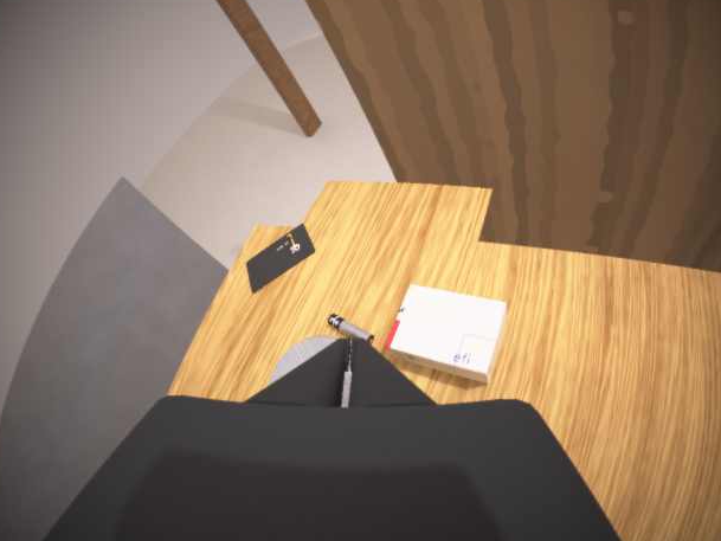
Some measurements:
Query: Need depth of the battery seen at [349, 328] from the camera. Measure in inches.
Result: About 10.5 in.
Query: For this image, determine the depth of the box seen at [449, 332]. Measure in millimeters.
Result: About 212 mm.
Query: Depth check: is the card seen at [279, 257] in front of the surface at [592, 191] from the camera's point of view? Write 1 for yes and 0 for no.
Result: 1
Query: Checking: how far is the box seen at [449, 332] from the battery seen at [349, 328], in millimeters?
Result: About 87 mm.
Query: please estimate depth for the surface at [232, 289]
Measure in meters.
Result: About 0.372 m.
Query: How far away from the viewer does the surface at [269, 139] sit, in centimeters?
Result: About 255.2 cm.
